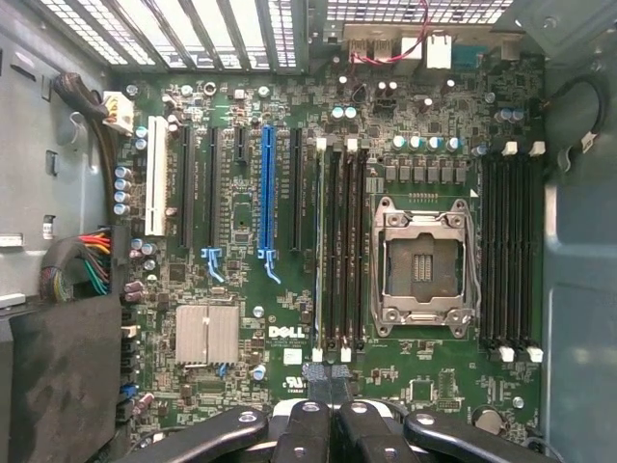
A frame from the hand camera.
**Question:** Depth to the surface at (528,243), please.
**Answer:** 28.0 centimeters

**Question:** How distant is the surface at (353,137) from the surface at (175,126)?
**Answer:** 13.1 centimeters

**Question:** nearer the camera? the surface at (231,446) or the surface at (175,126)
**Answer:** the surface at (231,446)

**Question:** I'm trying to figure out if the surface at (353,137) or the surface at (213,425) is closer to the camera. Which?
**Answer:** the surface at (213,425)

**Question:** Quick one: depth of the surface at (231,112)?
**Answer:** 28.7 centimeters

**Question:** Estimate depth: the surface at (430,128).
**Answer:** 28.6 centimeters

